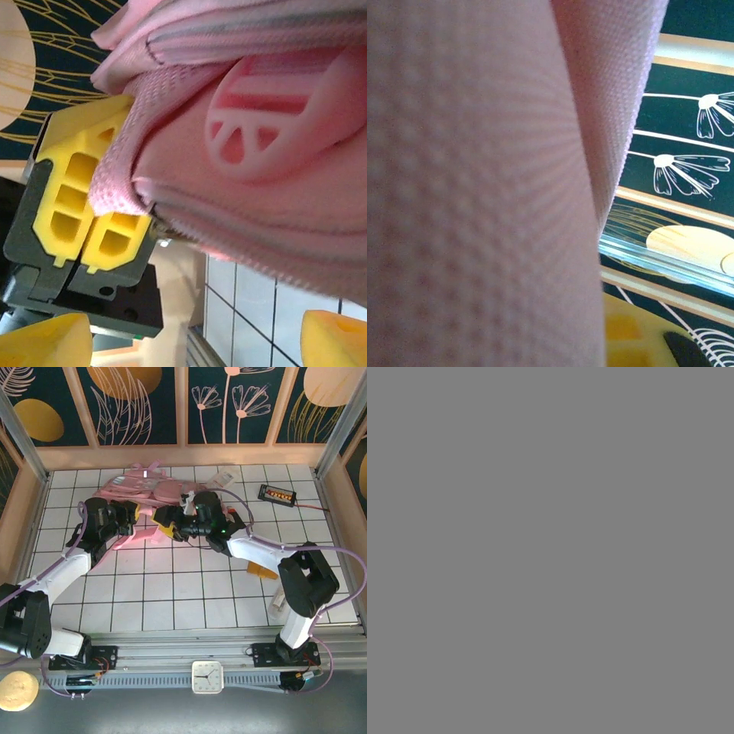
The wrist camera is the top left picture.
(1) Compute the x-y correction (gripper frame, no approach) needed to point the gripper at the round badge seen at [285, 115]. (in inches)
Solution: right by 0.6 inches, up by 2.3 inches
